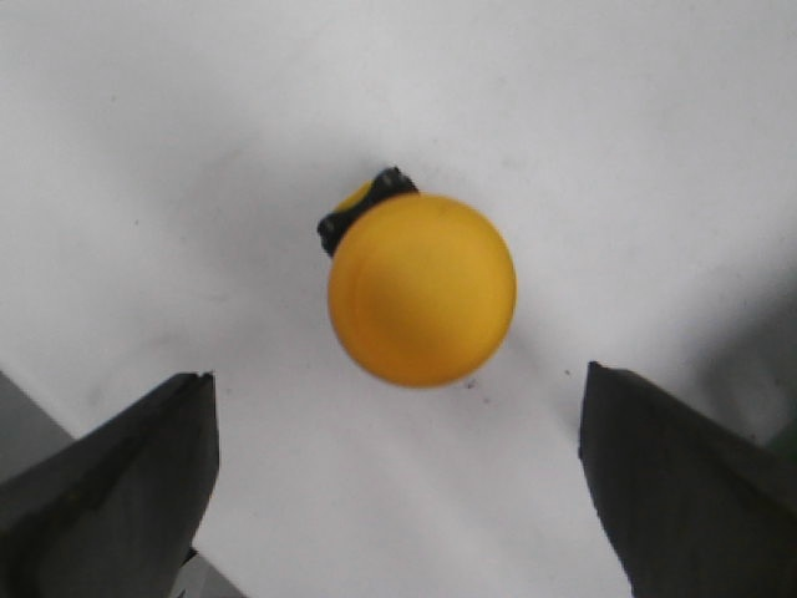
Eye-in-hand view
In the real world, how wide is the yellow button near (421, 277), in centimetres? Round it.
around 4 centimetres

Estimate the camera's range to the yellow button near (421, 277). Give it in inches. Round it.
around 5 inches

